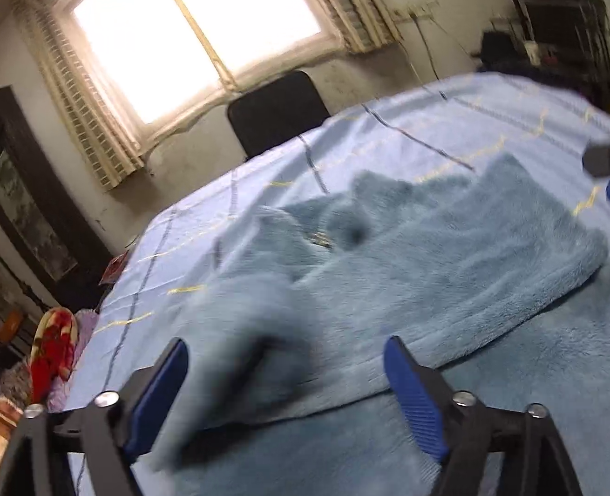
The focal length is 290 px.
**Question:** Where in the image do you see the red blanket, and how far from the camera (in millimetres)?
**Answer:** (54, 353), 844 millimetres

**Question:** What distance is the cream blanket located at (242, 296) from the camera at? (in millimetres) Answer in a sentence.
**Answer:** I can't spot any cream blanket.

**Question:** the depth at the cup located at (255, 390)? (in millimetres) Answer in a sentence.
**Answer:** This photo doesn't show any cup.

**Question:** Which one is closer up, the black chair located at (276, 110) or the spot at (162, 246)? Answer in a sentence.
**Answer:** That's the spot at (162, 246).

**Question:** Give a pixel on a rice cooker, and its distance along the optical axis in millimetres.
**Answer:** This photo doesn't show any rice cooker.

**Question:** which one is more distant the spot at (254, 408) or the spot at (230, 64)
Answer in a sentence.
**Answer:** I'd go with the spot at (230, 64).

